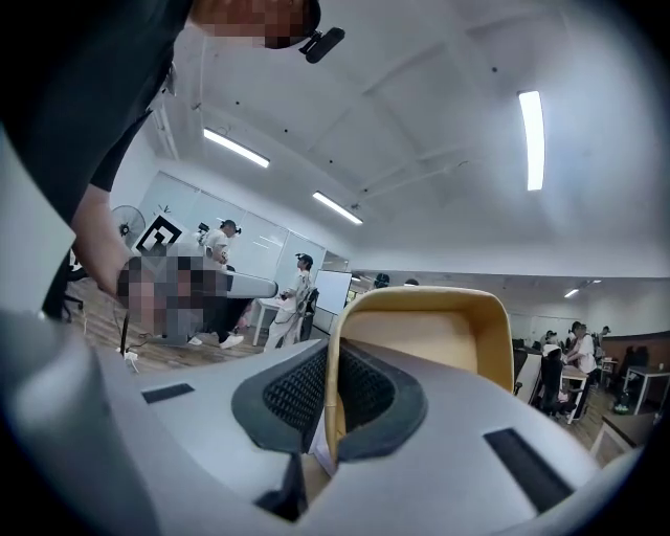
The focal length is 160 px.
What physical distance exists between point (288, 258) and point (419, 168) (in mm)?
3447

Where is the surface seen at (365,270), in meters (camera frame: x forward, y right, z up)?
(4.434, 0.859, -0.165)

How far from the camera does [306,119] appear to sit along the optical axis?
210.8 centimetres

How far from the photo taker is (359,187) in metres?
3.36

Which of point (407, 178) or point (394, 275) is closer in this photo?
point (407, 178)

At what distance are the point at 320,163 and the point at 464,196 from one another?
299.3 centimetres

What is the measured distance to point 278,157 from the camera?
2.99m

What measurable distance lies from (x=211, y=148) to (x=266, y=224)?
7.921 ft

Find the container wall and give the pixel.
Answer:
(440, 345)

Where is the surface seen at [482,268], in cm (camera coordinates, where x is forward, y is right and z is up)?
(230.6, 269.4, -6.9)

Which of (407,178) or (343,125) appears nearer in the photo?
(343,125)

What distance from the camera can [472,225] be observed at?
2.61 metres

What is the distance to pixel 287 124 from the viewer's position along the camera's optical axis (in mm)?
2226

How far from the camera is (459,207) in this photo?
278.9cm

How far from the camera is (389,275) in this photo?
3946 millimetres

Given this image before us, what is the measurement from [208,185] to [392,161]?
3951 mm

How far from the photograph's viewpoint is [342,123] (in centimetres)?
205.1

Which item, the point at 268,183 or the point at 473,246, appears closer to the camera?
the point at 473,246
